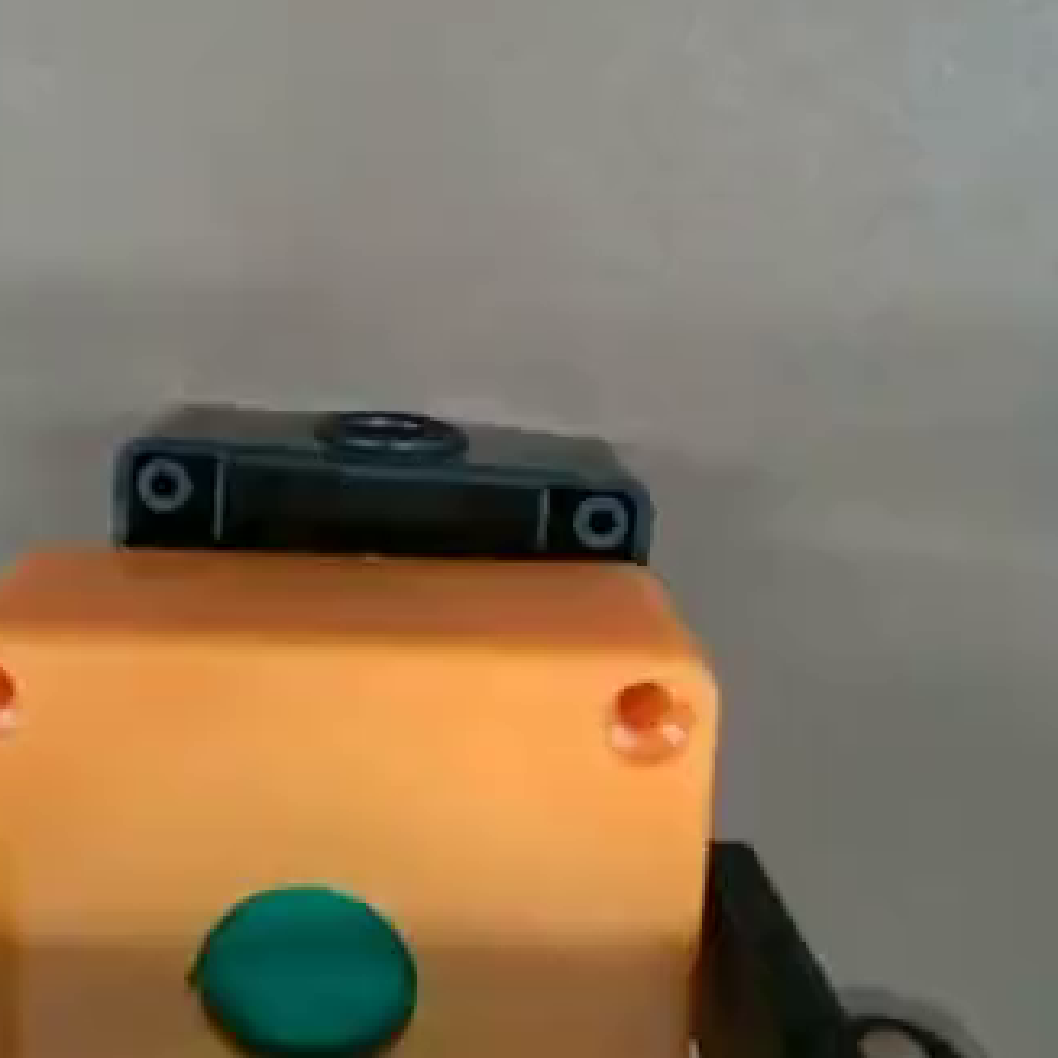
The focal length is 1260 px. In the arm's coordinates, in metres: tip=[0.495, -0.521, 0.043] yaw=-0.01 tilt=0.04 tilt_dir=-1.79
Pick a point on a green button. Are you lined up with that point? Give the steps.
Green button: at (302, 972)
Where the gripper would land: (330, 861)
Offset right in the picture: about 0.000 m
Offset up in the picture: about 0.006 m (measured parallel to the ground, though from here the point appears below the landing spot)
Picture right, in the arm's axes = (cos(yaw), sin(yaw)) = (cos(-0.01), sin(-0.01)) = (1.000, -0.010)
Picture up, in the arm's axes = (-sin(yaw), cos(yaw)) = (0.010, 1.000)
Move = offset right * picture right + offset up * picture up = 0.000 * (1.000, -0.010) + 0.006 * (0.010, 1.000) = (0.000, 0.006) m
New position = tip + move = (0.495, -0.521) + (0.000, 0.006) = (0.495, -0.515) m
Distance to move = sqrt(0.000^2 + 0.006^2) = 0.006 m
Lined up (within 0.02 m)? 0.006 < 0.02, so yes
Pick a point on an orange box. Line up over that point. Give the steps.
Orange box: at (166, 736)
Where the gripper would land: (330, 861)
Offset right in the picture: about -0.012 m
Offset up in the picture: about 0.030 m
Picture right, in the arm's axes = (cos(yaw), sin(yaw)) = (cos(-0.01), sin(-0.01)) = (1.000, -0.010)
Picture up, in the arm's axes = (-sin(yaw), cos(yaw)) = (0.010, 1.000)
Move = offset right * picture right + offset up * picture up = -0.012 * (1.000, -0.010) + 0.030 * (0.010, 1.000) = (-0.012, 0.030) m
New position = tip + move = (0.495, -0.521) + (-0.012, 0.030) = (0.483, -0.491) m
Distance to move = sqrt((-0.012)^2 + 0.030^2) = 0.032 m
Lined up to begin with (within 0.02 m)? 0.032 >= 0.02, so no
